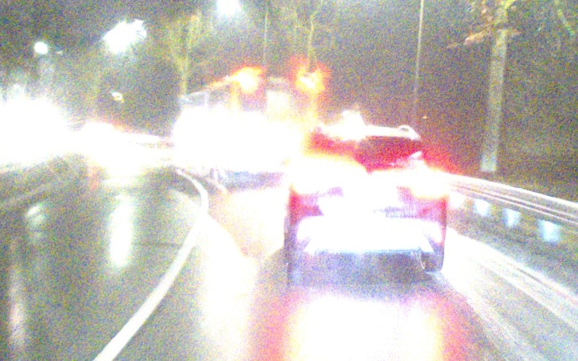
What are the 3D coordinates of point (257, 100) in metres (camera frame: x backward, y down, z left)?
(-28.65, -2.06, 0.85)

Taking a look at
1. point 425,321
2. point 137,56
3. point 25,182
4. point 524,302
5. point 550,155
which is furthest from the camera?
point 137,56

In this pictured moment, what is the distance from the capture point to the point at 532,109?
1317 inches

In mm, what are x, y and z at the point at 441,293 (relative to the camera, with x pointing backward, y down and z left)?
(-10361, 1065, -1504)

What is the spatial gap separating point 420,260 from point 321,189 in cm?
120

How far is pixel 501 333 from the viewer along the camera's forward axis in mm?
7922

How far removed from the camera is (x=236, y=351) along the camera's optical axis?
7.53 m

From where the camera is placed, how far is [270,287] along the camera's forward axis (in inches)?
413

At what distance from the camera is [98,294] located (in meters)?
10.0

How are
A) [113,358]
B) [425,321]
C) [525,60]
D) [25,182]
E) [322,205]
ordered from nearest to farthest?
[113,358] → [425,321] → [322,205] → [25,182] → [525,60]

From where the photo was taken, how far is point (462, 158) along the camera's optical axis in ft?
34.3

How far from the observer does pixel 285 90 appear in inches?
1129

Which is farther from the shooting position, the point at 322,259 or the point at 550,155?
the point at 550,155

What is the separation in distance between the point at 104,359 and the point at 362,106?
427 centimetres

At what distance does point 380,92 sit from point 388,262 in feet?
5.30

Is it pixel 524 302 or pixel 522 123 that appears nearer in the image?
pixel 524 302

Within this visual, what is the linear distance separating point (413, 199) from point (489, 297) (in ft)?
4.04

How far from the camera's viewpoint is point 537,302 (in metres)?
9.42

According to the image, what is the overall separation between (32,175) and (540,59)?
50.6 ft

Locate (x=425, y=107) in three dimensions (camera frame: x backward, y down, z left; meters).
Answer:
(-10.47, -0.69, -1.36)

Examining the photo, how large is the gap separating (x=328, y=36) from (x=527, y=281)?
3358 cm

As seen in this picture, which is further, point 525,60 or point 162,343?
point 525,60

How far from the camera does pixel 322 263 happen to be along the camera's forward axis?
10.4 meters
